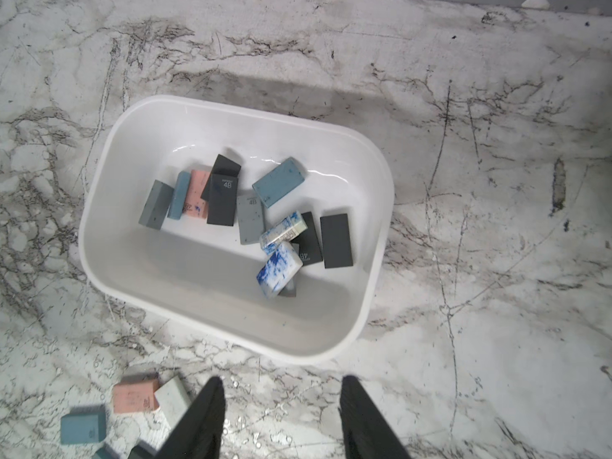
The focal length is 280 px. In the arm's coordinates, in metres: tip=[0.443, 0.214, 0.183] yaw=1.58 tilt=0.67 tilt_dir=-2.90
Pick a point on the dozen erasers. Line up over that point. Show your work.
Dozen erasers: pixel (251, 221)
Where the gripper would land: (312, 342)
Offset right in the picture ≈ -0.060 m
Offset up in the picture ≈ 0.095 m
Picture right, in the arm's axes = (cos(yaw), sin(yaw)) = (cos(1.58), sin(1.58)) = (-0.009, 1.000)
Picture up, in the arm's axes = (-sin(yaw), cos(yaw)) = (-1.000, -0.009)
Move = offset right × picture right + offset up × picture up = -0.060 × (-0.009, 1.000) + 0.095 × (-1.000, -0.009) = (-0.094, -0.061) m
New position = tip + move = (0.443, 0.214) + (-0.094, -0.061) = (0.349, 0.153) m
Distance to move = √((-0.094)² + (-0.061)²) = 0.112 m
Lined up to begin with (within 0.02 m)? 0.112 ≥ 0.02, so no
